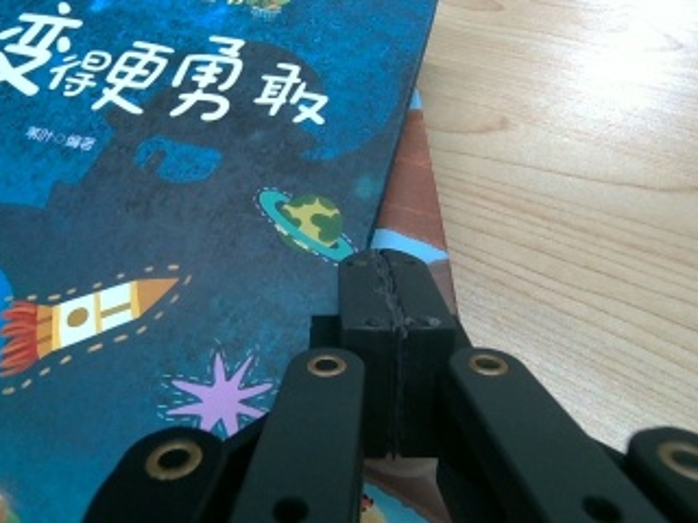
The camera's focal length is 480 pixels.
What is the depth value of the spot at (284,29)? No need to be exact. Tell me briefly.
Answer: Somewhere near 16 cm.
Between the spot at (515,44) and the spot at (105,388), which is further from where the shot was taken? Tell me briefly.
Answer: The spot at (515,44) is farther.
Report the depth value at the spot at (160,321). No need to be exact. Tell me briefly.
Answer: I'd say 9 cm.
What is the distance between the camera and the spot at (42,445)? No need to be exact. Tell me briefly.
Answer: The camera is 8 cm from the spot at (42,445).
Work out which of the spot at (428,70) and the spot at (134,338) is closer to the camera. Tell me briefly.
Answer: Pretty sure it's the spot at (134,338).
Compute the norm of the vector from the spot at (42,445) to the spot at (134,338). No need to be exact. Tell me briefly.
Answer: Somewhere around 2 cm.
